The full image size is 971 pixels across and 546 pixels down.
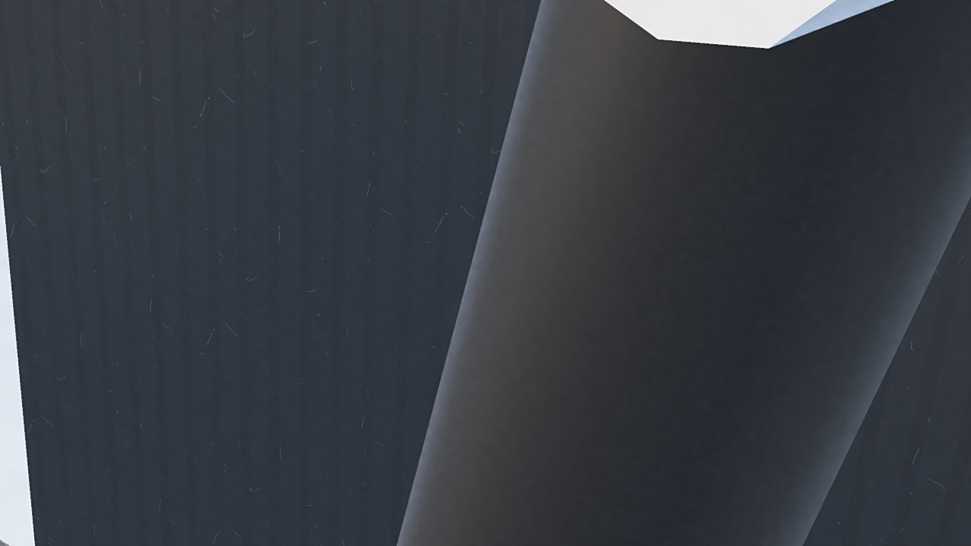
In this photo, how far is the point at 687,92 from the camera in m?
0.355

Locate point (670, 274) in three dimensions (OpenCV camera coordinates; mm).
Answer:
(29, 0, 379)

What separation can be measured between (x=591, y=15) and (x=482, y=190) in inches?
31.11

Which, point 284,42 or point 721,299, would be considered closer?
point 721,299

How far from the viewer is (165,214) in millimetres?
1320

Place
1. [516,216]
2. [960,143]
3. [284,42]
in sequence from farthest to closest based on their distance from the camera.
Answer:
[284,42]
[516,216]
[960,143]

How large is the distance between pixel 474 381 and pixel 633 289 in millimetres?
58

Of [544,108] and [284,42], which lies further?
[284,42]

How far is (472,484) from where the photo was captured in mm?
447

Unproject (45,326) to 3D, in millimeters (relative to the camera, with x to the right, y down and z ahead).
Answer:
(-266, 32, 1449)

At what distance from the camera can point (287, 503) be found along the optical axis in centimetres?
138.2

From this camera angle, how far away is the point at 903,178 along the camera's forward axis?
363 mm

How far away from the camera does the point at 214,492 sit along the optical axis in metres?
1.423

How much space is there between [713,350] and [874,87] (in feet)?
0.206

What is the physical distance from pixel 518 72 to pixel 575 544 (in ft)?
2.241

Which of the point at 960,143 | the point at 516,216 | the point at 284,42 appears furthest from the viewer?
the point at 284,42

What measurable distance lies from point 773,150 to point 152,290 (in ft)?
3.390

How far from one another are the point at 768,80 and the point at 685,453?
8.7cm

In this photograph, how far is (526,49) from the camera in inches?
42.98

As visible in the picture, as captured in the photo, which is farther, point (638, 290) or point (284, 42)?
point (284, 42)

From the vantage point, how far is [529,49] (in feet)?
1.315

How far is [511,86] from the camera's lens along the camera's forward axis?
110.9 cm

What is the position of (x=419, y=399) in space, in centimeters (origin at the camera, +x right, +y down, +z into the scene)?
(-3.5, 6.7, 126.2)
